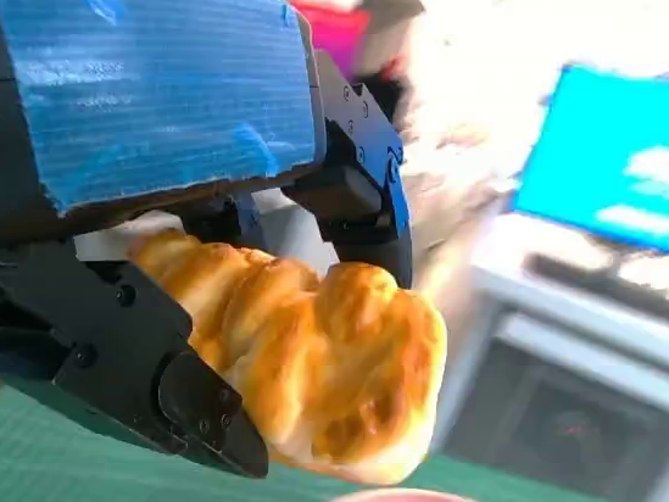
distance the point at (629, 379) and the point at (592, 317)
Options: 0.135 m | 0.210 m
=> 0.135 m
What's the depth to the point at (313, 484)?
Options: 0.353 m | 0.186 m | 0.098 m
=> 0.353 m
What is the Euclidean distance between the point at (580, 211) and the point at (313, 484)?
Options: 0.930 m | 0.484 m
=> 0.930 m
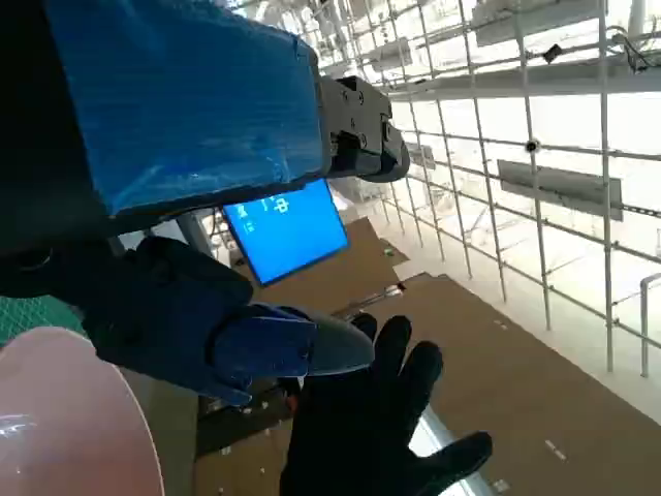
distance the point at (36, 407) and the point at (235, 229)
Options: 0.991 m | 1.622 m | 4.345 m | 2.654 m
=> 0.991 m
What's the depth to the point at (268, 243)?
Options: 2.144 m | 1.294 m
=> 1.294 m
What is the Euclidean distance between the point at (49, 368) and the point at (194, 234)?
Options: 1.763 m | 0.946 m
=> 0.946 m
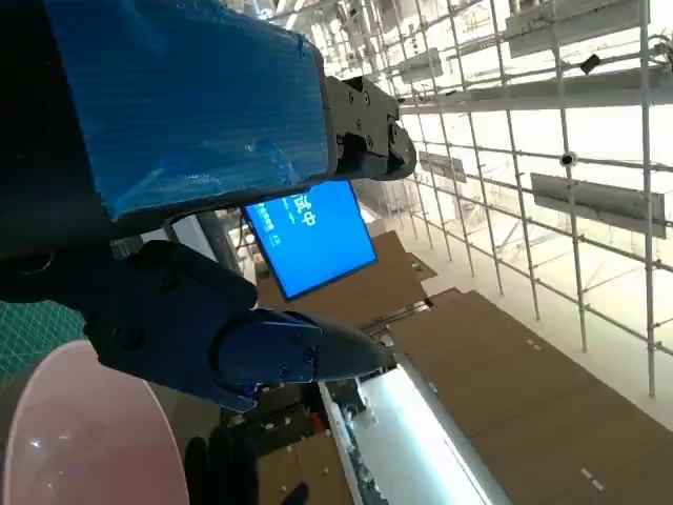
distance the point at (334, 268) and the point at (270, 239)
Options: 0.145 m | 0.231 m
=> 0.231 m
What's the depth to the point at (270, 239)?
Options: 1.268 m | 2.020 m | 3.218 m
=> 1.268 m
What is the Euclidean distance between the point at (79, 404) and the point at (188, 237)?
Options: 1.433 m | 0.783 m
=> 0.783 m
